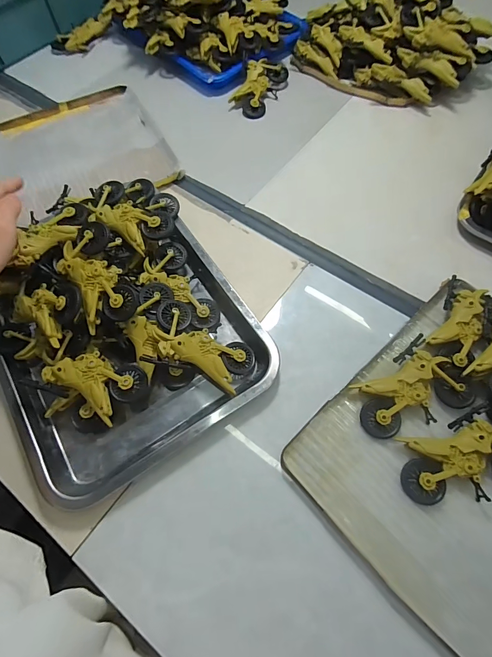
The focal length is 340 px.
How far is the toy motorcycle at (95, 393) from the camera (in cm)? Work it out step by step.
Opposite edges: (42, 381), (135, 381)
Physical size ~ 9.6 cm
Apparent size = 135 - 42 = 93 px
Depth = focal length * physical size / apparent size = 340 * 9.6 / 93 = 35.1 cm
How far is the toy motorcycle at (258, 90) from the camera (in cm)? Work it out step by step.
Opposite edges: (280, 63), (250, 119)
Physical size ~ 10.8 cm
Apparent size = sqrt((280 - 250)**2 + (119 - 63)**2) = 64 px
Depth = focal length * physical size / apparent size = 340 * 10.8 / 64 = 57.4 cm
